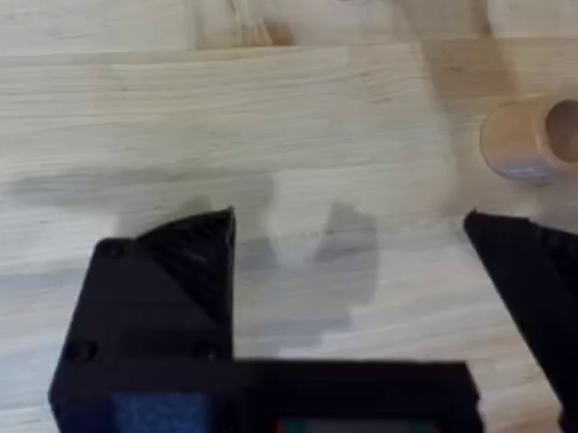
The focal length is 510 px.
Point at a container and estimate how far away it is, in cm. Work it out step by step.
Location: (542, 138)
Endpoints: (533, 96), (551, 179)
Span in pixels = √((551 − 533)² + (179 − 96)²) = 85 px
Actual span ≈ 6.0 cm
Depth = focal length × actual span / span in pixels = 510 × 6.0 / 85 = 36.0 cm
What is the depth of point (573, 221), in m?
0.41
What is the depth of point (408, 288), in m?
0.38
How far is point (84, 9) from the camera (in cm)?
34.4
